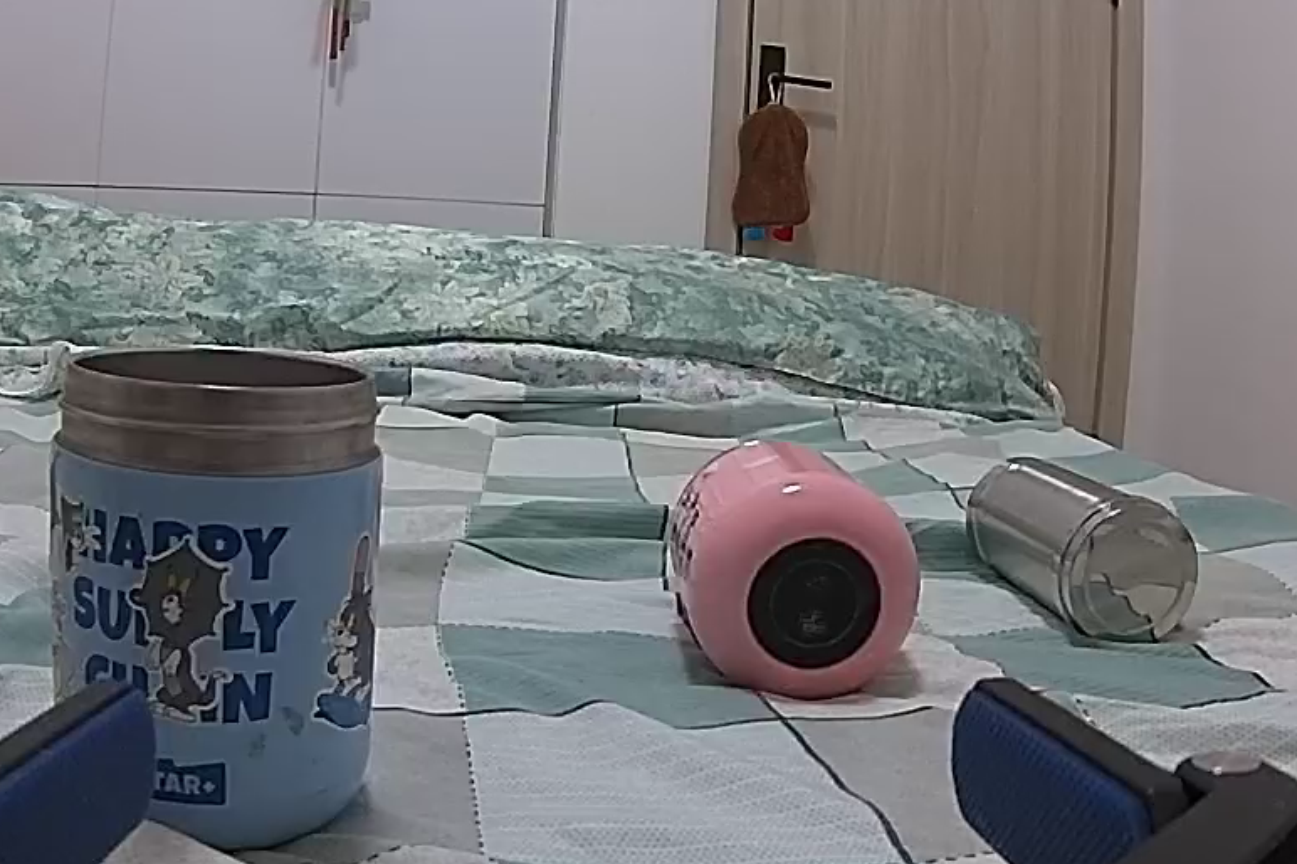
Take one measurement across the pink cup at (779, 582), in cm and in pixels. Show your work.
Physical size ≈ 7.9 cm
Endpoints: (706, 656), (869, 493)
Size in pixels = sqrt((869 - 706)^2 + (656 - 493)^2) = 231 px
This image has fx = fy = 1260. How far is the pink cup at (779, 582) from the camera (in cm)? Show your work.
Depth = focal length * physical size / size in pixels = 1260 * 7.9 / 231 = 43.1 cm
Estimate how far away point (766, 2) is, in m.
2.397
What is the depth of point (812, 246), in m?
2.441
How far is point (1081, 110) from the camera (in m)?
2.466
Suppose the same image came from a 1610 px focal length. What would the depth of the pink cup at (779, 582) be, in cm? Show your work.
Depth = focal length * physical size / size in pixels = 1610 * 7.9 / 231 = 55.1 cm
